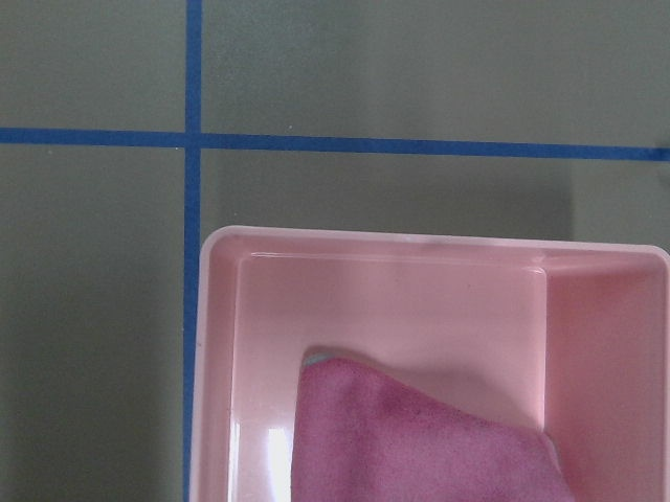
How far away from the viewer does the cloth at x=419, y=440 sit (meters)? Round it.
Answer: 0.30 meters
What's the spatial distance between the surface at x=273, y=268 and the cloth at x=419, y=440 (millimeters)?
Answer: 143 millimeters
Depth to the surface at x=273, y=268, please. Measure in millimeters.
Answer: 324 millimeters
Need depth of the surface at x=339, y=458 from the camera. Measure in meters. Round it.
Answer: 0.30 meters
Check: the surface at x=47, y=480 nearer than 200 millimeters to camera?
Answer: no
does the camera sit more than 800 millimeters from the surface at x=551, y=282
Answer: no
